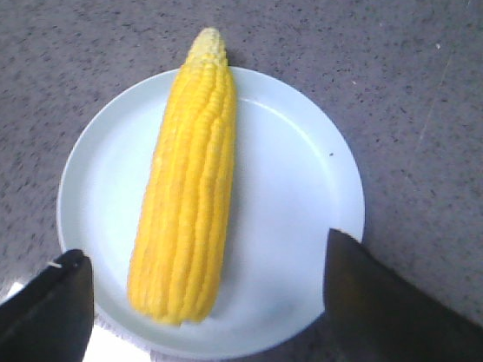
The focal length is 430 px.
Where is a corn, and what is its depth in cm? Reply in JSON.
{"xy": [179, 248], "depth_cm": 21.8}
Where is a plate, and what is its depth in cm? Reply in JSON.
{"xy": [296, 175], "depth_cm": 27.1}
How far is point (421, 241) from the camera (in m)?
0.259
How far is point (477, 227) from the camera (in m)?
0.259
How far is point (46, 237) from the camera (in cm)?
27.4
